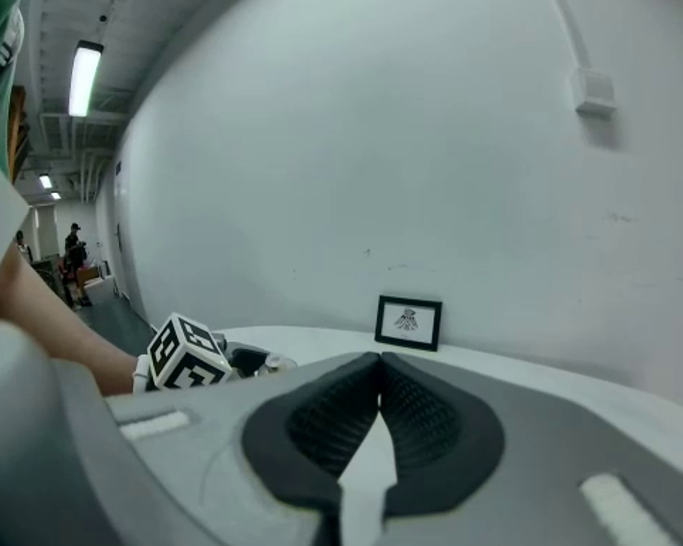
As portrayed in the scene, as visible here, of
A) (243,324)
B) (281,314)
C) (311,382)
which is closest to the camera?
(311,382)

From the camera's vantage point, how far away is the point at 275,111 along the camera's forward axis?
0.553m

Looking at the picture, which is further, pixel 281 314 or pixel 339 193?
pixel 281 314

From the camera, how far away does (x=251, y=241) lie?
72.3cm

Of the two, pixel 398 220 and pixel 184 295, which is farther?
pixel 184 295

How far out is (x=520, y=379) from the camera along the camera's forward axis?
314mm

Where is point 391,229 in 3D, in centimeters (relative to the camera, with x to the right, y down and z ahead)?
(11.4, -10.1, 47.4)

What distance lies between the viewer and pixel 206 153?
0.774 metres

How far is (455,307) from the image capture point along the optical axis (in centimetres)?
44.1

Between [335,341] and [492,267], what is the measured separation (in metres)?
0.406

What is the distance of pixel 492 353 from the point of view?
0.416 metres

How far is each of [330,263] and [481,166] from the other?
432 mm

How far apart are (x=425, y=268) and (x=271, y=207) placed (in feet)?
1.602

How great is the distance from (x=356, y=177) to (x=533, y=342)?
57.6 centimetres

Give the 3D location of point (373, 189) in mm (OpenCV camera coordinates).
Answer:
(71, -195, 471)

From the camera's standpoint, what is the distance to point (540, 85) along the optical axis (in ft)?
0.721

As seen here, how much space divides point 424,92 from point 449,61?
10.0cm

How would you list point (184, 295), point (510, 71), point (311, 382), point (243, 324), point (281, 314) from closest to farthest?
point (311, 382), point (510, 71), point (281, 314), point (243, 324), point (184, 295)

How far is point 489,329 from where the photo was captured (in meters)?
0.411

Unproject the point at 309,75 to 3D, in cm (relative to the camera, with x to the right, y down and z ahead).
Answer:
(-11.5, -55.3, 47.0)

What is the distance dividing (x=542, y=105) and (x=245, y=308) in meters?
1.085

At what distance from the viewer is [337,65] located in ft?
1.391

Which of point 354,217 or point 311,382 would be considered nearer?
point 311,382
